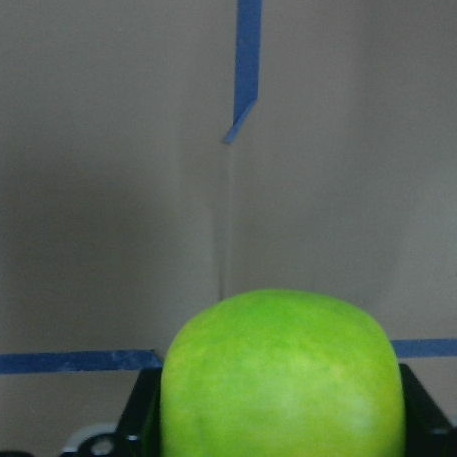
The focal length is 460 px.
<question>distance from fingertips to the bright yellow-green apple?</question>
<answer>32mm.</answer>
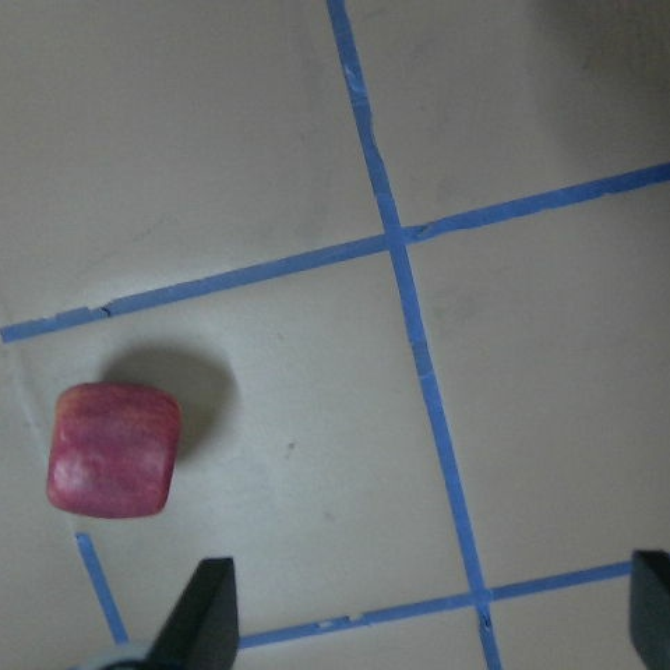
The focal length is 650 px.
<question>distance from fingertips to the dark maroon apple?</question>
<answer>264mm.</answer>
